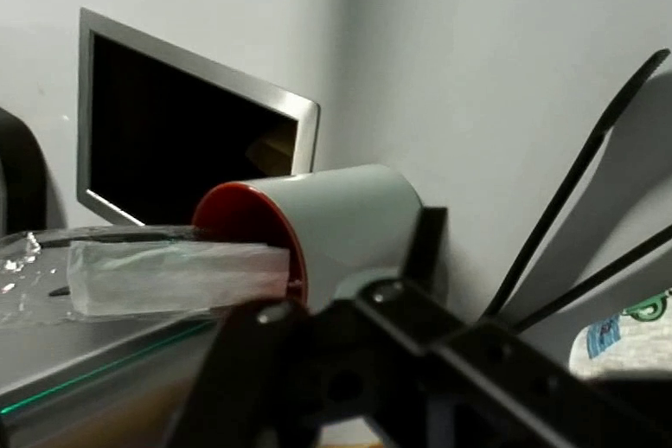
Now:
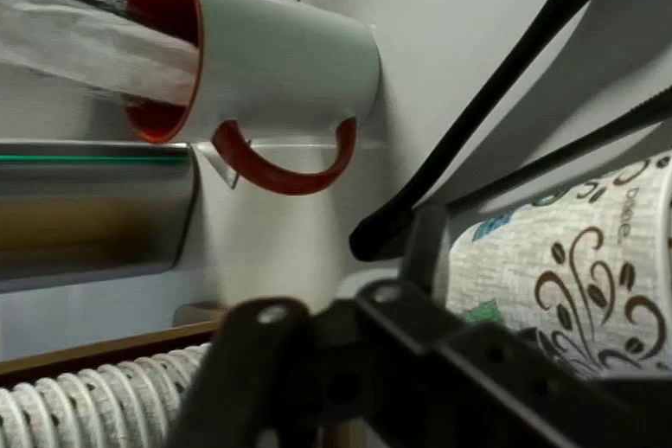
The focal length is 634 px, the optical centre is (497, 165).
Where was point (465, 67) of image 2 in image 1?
[505, 192]
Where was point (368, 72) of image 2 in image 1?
[410, 210]
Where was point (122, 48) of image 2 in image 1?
[210, 271]
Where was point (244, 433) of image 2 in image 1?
on the gripper
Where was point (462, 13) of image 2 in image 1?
[489, 147]
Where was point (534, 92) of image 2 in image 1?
[579, 205]
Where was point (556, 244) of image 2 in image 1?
out of view
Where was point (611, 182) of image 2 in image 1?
out of view
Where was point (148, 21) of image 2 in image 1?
[218, 236]
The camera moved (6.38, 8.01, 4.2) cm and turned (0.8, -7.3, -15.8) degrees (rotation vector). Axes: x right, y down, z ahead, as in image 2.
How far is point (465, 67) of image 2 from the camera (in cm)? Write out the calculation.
Match in image 1: (505, 192)
Lens distortion: small
With the camera's turn undone = (505, 192) rotated by (-0.8, 7.3, 15.8) degrees = (576, 213)
Shift in y = 213 - 67 = 146 px
Pixels from centre = 213 - 165 = 48 px
Depth = (focal length * move down - pixels from centre * move ahead) / shift = (634 * 8.01 - 48 * 4.2) / 146 = (5078.34 - 201.6) / 146 = 4876.74 / 146 = 33.4 cm
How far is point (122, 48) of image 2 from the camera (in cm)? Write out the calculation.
Match in image 1: (210, 271)
Lens distortion: small
With the camera's turn undone = (210, 271) rotated by (-0.8, 7.3, 15.8) degrees = (283, 207)
Shift in x = 283 - 122 = 161 px
Pixels from centre = 283 - 497 = -214 px
Depth = (focal length * move right - pixels from centre * move ahead) / shift = (634 * 6.38 - (-214) * 4.2) / 161 = (4044.92 - (-898.8)) / 161 = 4943.72 / 161 = 30.7 cm
